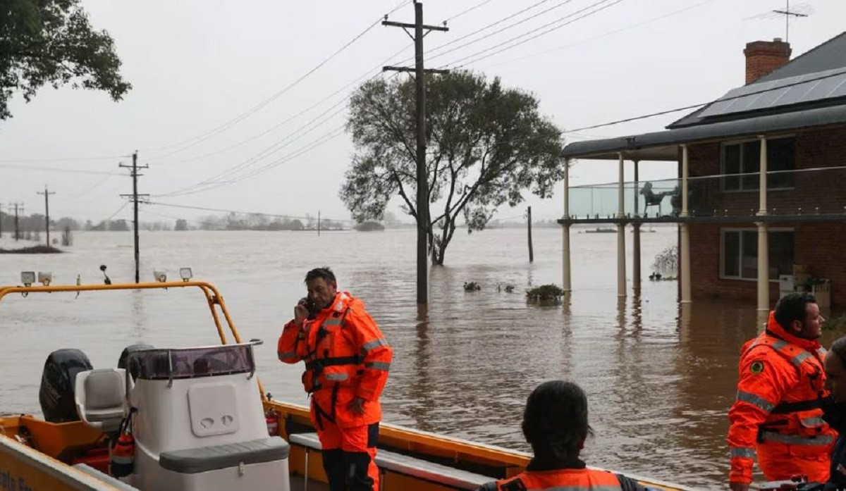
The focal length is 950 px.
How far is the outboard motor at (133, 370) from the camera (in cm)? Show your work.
Endpoints: (152, 345), (132, 379)
True span ≈ 26.2 cm
Span in the image = √((152 − 132)² + (379 − 345)²) = 39 px
Depth = focal length × true span ÷ span in the image = 950 × 26.2 ÷ 39 = 638.2 cm
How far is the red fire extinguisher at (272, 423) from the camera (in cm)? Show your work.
Endpoints: (270, 406), (275, 435)
True span ≈ 21.4 cm
Span in the image = √((275 − 270)² + (435 − 406)²) = 29 px
Depth = focal length × true span ÷ span in the image = 950 × 21.4 ÷ 29 = 701.0 cm
